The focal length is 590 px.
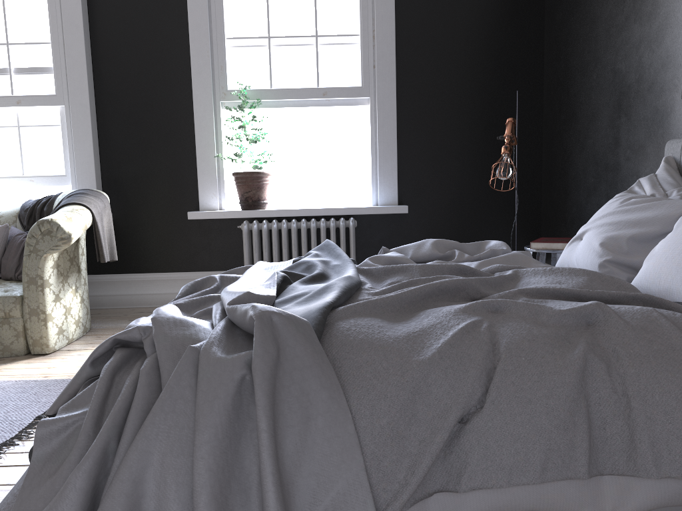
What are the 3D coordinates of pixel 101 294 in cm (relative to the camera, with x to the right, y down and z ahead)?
(-230, 26, 568)

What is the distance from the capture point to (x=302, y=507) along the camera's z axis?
1.43 metres

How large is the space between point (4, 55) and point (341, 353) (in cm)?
523

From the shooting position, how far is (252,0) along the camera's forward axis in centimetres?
529

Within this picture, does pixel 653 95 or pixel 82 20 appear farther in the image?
pixel 82 20

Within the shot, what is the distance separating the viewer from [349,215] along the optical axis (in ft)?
18.5

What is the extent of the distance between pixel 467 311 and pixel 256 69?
420 centimetres

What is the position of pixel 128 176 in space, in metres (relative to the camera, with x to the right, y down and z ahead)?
(-2.00, -0.85, 5.56)

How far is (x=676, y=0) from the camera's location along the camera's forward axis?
338 centimetres

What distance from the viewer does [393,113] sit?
5.38 m

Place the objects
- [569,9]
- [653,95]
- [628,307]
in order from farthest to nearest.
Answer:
[569,9] > [653,95] > [628,307]

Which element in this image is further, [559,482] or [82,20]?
[82,20]

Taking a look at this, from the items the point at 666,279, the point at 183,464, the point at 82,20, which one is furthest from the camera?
the point at 82,20

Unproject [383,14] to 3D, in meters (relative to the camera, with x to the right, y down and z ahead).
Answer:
(0.38, -2.25, 5.27)

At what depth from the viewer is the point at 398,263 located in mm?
2829

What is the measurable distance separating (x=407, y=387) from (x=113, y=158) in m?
4.79

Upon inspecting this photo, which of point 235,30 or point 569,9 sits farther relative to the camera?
point 235,30

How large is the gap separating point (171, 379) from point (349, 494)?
53 cm

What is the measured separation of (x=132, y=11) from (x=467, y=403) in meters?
5.17

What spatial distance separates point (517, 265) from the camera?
8.44 ft

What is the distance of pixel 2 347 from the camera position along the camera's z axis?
4028mm

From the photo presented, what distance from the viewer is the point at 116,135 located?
18.1 feet

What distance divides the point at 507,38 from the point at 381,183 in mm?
1772
